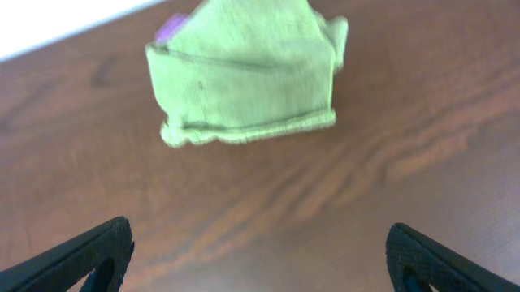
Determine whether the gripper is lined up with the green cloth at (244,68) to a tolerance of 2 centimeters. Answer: no
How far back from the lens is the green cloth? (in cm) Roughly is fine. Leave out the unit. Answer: 26
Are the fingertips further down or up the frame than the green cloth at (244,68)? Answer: down
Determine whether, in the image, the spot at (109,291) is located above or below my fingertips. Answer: below
